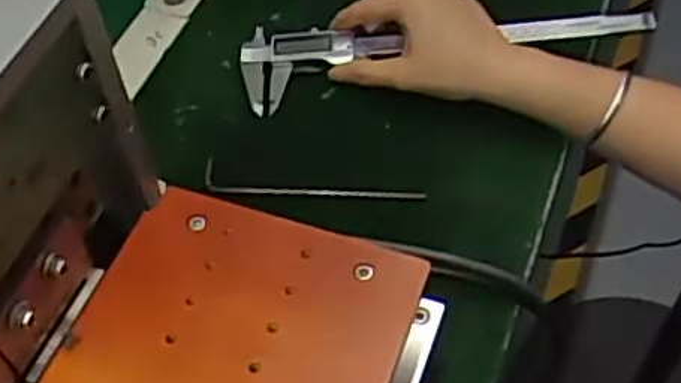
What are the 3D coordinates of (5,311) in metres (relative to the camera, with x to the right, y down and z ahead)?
(-0.134, 0.048, 0.340)

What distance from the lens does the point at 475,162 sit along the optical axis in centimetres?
55.8

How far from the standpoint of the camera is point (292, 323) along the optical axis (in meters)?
0.380

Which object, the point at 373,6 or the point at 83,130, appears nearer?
the point at 83,130

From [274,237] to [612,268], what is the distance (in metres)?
0.914

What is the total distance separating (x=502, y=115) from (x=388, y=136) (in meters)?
0.076

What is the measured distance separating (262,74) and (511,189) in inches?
7.85

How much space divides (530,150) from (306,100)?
161mm

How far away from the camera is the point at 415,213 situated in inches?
21.70

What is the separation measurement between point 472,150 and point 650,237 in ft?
1.789

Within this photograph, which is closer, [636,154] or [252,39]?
[636,154]

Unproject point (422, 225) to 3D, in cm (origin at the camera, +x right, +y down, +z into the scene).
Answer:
(5.2, 2.1, 54.8)

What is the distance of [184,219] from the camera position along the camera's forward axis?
0.413m

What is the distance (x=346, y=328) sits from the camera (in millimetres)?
381

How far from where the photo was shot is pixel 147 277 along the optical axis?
392 millimetres

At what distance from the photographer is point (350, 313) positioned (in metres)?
0.384

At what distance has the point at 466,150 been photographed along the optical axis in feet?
1.841

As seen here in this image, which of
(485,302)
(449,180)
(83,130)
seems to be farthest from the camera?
(449,180)

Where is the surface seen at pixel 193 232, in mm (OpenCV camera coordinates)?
(-70, 20, 407)

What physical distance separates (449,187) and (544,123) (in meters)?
0.076

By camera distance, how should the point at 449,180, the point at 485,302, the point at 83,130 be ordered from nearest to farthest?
1. the point at 83,130
2. the point at 485,302
3. the point at 449,180

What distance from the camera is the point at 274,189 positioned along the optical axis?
55.6 cm

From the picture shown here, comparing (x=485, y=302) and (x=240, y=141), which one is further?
(x=240, y=141)
